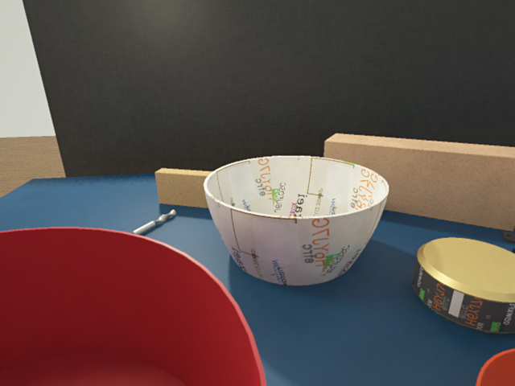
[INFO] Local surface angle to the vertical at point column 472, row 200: 0 degrees
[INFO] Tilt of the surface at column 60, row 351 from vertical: 2 degrees
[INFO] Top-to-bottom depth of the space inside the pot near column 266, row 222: 7.3 cm
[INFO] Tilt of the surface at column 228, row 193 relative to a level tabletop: 75 degrees
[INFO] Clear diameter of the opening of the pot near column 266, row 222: 17.0 cm
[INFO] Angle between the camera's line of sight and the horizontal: 22 degrees
